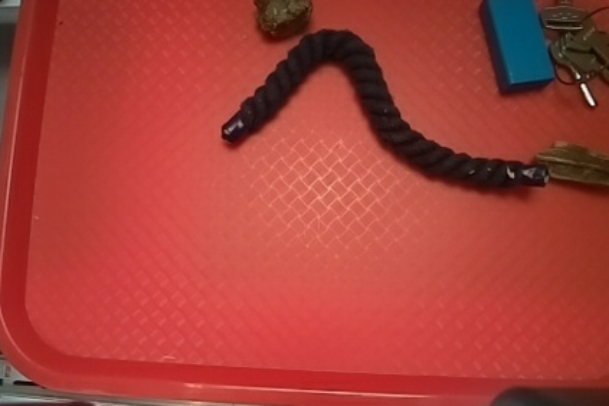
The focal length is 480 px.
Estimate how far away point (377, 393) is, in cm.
26.1
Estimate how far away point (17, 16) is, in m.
0.293
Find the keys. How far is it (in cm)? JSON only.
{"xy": [588, 45], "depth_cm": 28.5}
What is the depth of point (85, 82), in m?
0.299
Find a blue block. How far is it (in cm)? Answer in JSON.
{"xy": [517, 39], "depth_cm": 27.9}
